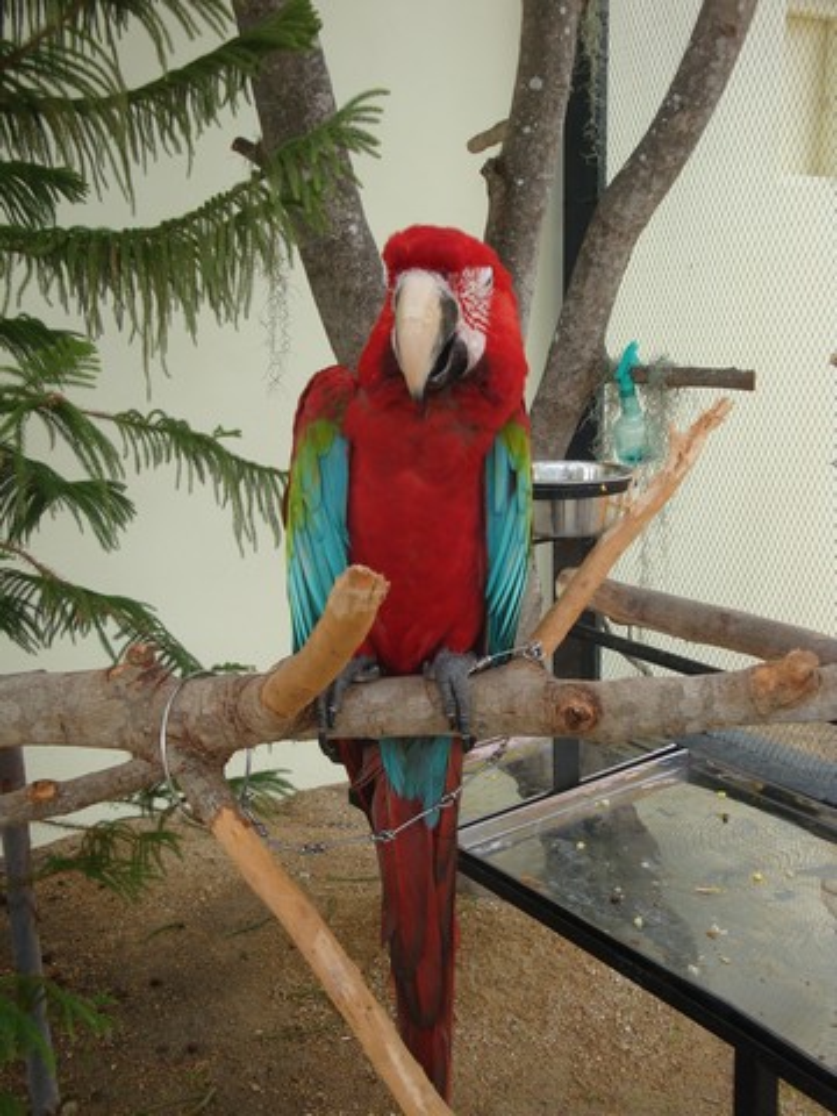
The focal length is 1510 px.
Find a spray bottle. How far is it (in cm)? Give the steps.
Pixel: (628, 412)
Edge pixels: (626, 347), (631, 463)
Size in the image = √((631 - 626)² + (463 - 347)²) = 116 px
Actual size ≈ 18.9 cm
Distance from the camera = focal length · actual size / size in the image = 1510 · 18.9 / 116 = 246.0 cm
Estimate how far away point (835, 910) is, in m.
1.622
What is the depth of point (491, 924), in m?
2.204
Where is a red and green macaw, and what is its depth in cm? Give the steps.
Pixel: (440, 561)
Edge pixels: (426, 226), (440, 1091)
Size in the image = √((440 - 426)² + (1091 - 226)²) = 865 px
Actual size ≈ 75.1 cm
Distance from the camera = focal length · actual size / size in the image = 1510 · 75.1 / 865 = 131.1 cm
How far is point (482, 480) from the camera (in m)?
1.342
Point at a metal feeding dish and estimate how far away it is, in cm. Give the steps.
Pixel: (577, 496)
Edge pixels: (538, 517), (631, 475)
Size in the image = √((631 - 538)² + (517 - 475)²) = 102 px
Actual size ≈ 13.5 cm
Distance from the camera = focal length · actual size / size in the image = 1510 · 13.5 / 102 = 199.9 cm
